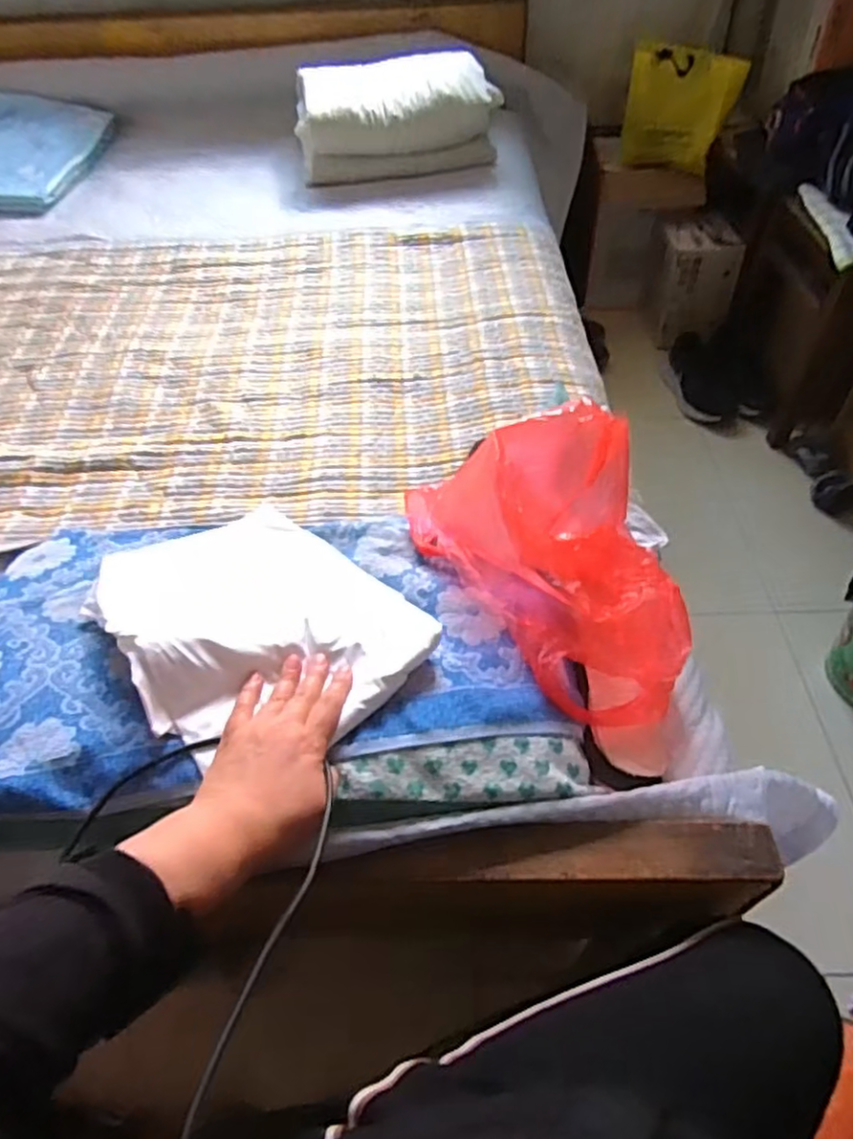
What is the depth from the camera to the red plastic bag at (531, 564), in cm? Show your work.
Edges: (507, 424), (605, 729)
Real size parallel to the image plane ≈ 28.7 cm
Size in the image = √((605 - 507)² + (729 - 424)²) = 320 px
Focal length ≈ 690 px
Depth = focal length · real size / size in the image = 690 · 28.7 / 320 = 61.9 cm
